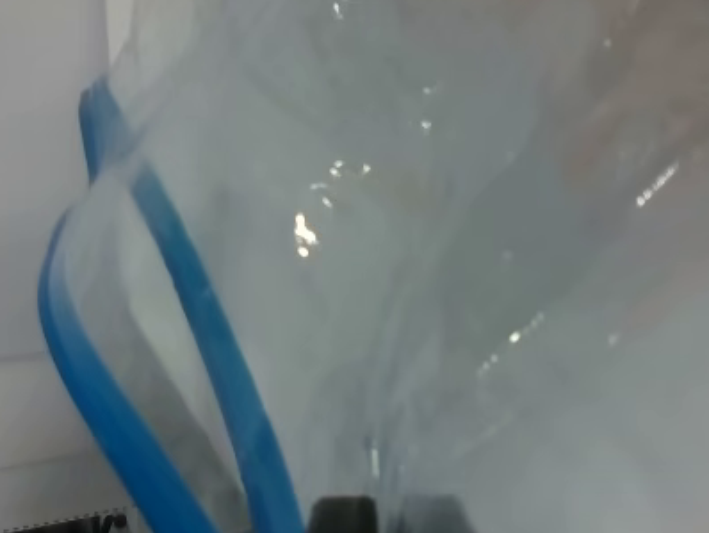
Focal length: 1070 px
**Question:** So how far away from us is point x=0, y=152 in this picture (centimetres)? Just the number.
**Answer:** 91.6

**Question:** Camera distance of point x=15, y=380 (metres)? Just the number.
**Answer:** 1.546

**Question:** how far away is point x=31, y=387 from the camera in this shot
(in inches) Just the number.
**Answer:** 61.2

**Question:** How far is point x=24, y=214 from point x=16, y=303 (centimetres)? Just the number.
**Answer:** 9.4

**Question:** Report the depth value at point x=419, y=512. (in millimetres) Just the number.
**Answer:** 111

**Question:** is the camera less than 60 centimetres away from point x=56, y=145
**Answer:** no

